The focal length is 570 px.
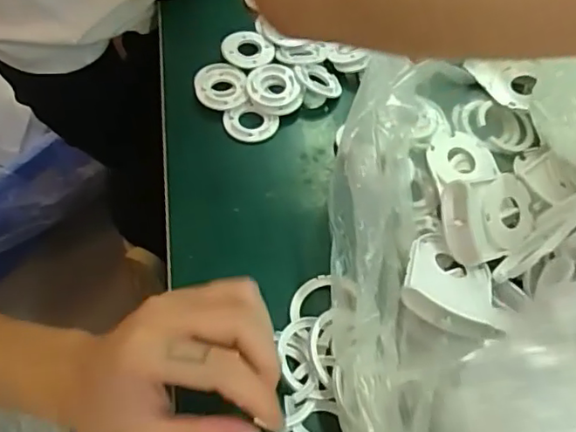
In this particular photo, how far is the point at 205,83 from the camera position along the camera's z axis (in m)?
0.466

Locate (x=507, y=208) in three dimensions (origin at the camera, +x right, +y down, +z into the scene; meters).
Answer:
(0.161, -0.006, 0.416)

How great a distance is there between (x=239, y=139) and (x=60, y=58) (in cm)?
23.4

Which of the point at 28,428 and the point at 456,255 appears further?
the point at 28,428

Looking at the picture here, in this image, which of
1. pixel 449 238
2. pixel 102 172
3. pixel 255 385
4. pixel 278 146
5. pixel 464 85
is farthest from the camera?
pixel 102 172

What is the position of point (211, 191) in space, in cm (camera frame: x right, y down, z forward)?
(-5.7, -1.9, 42.7)

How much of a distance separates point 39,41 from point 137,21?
9.4 centimetres

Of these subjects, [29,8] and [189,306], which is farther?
[29,8]

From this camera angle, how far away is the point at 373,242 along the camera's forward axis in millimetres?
357

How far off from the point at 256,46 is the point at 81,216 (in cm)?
92.6

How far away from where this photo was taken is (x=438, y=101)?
0.487 m

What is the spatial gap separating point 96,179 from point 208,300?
1.068 metres

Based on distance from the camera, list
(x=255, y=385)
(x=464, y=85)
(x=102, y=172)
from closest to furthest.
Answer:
1. (x=255, y=385)
2. (x=464, y=85)
3. (x=102, y=172)

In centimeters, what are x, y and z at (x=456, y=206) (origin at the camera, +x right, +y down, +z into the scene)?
(11.5, -0.7, 38.5)

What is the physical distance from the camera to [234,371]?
27.5 centimetres

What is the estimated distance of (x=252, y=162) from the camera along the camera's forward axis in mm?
445

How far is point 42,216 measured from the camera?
119.1 cm

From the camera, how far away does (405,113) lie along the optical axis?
450mm

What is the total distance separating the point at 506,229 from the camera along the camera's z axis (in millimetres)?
414

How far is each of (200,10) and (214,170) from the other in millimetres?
171

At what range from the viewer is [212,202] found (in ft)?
1.386

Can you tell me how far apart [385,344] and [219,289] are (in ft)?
0.370

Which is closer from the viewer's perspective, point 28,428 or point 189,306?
point 189,306
